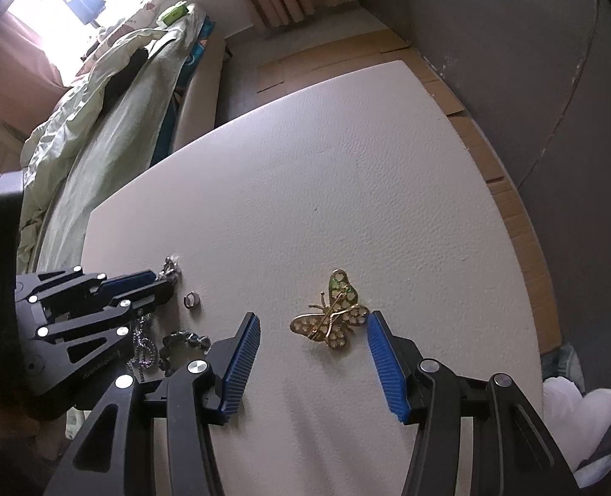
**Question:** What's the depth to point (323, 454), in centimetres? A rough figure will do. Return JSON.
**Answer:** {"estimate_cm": 11}

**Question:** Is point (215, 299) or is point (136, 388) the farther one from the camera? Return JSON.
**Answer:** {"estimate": "point (215, 299)"}

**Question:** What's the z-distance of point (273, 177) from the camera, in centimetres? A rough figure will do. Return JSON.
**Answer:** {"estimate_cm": 18}

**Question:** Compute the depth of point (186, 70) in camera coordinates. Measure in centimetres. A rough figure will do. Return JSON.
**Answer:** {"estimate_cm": 67}

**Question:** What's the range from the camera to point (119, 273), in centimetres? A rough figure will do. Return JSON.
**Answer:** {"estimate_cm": 22}

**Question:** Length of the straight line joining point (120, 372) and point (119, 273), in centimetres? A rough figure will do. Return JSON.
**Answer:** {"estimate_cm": 15}

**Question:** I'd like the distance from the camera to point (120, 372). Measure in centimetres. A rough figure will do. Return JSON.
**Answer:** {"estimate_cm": 10}

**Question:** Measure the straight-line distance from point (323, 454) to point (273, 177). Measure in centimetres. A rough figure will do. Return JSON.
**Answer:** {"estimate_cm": 18}

